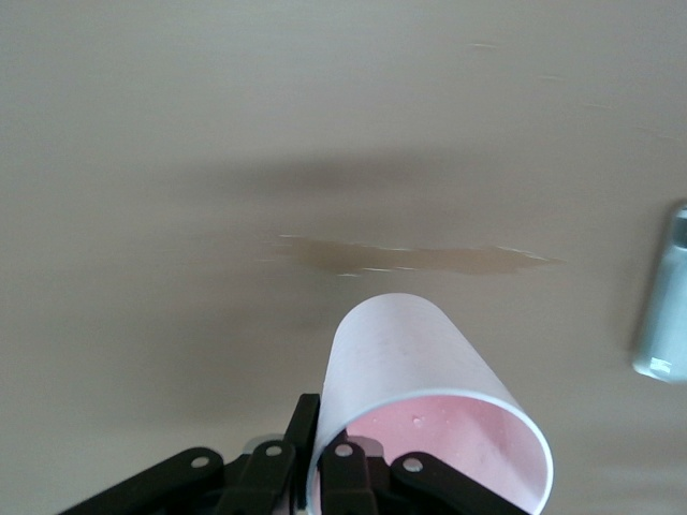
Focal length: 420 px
<question>How far does the camera sit from the stain at 419,258?</question>
<answer>40.8 cm.</answer>
<question>how far is it the stain at 419,258 to the spot at 627,195</question>
<answer>21.0 cm.</answer>
<question>Is the spot at 478,380 further back in the scene than the spot at 596,44? Write 1 for yes and 0 for no.</question>
<answer>0</answer>
<question>Guess how far the cup at 413,359 is from the lens.</question>
<answer>13.4 cm.</answer>
